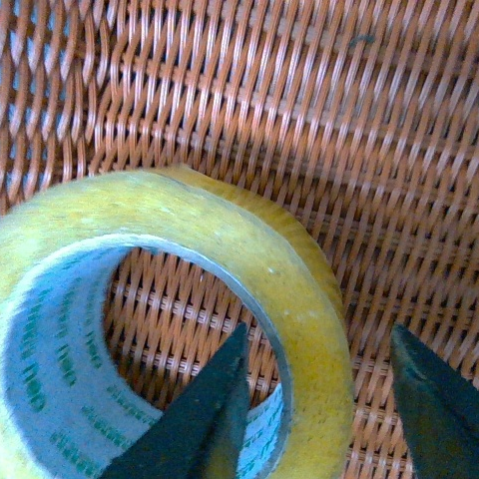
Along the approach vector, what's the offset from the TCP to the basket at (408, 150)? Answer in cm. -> about 6.8 centimeters
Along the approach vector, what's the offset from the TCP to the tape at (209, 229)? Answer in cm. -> about 1.0 centimeters
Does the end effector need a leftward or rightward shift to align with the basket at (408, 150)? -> right
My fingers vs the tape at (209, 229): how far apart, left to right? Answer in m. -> 0.025 meters left
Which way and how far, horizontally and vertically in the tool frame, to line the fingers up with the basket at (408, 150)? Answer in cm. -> 4.0 centimeters right / 2.7 centimeters up
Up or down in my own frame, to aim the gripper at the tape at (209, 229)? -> up
